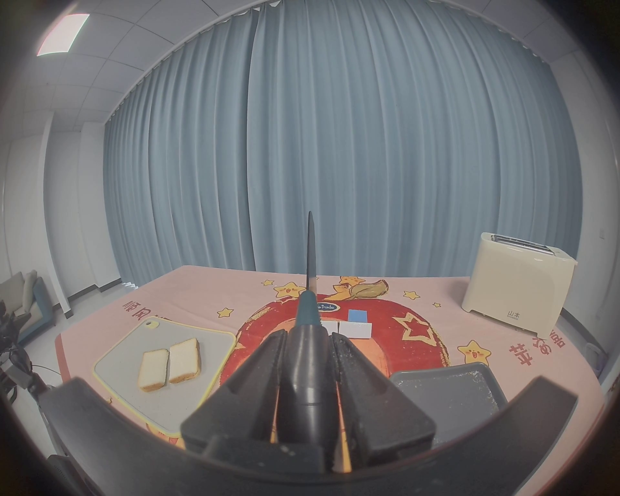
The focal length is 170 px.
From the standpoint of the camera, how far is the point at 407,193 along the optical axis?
2.696 feet

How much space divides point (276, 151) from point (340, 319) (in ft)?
3.099

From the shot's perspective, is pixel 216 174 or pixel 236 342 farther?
pixel 216 174

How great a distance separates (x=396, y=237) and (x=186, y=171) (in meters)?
1.573

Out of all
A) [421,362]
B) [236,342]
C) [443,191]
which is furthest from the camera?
[443,191]

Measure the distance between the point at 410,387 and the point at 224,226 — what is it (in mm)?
1235

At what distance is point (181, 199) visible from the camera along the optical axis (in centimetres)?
114.8

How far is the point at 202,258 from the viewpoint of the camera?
1275 mm

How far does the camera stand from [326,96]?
74.8 cm

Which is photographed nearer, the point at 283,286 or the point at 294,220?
the point at 283,286

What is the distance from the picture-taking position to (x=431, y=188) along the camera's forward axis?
764 millimetres

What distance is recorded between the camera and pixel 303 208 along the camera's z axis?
3.319 feet

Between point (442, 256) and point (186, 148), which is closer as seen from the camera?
point (442, 256)

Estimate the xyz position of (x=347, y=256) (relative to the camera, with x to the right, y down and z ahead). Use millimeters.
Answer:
(227, 49, 985)

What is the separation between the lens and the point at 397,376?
0.168 meters

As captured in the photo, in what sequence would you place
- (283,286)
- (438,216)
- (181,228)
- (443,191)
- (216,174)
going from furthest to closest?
(181,228), (216,174), (438,216), (443,191), (283,286)

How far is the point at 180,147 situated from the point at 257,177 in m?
0.788

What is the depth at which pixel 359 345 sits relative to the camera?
0.795 feet

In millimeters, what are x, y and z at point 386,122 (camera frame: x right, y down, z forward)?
(402, -661, 706)

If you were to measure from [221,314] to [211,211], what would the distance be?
103.3 cm

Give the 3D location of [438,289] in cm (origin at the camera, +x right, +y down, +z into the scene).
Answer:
(33.8, 10.8, 37.0)

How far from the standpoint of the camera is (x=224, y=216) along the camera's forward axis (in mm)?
1075

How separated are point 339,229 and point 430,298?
67.2 cm
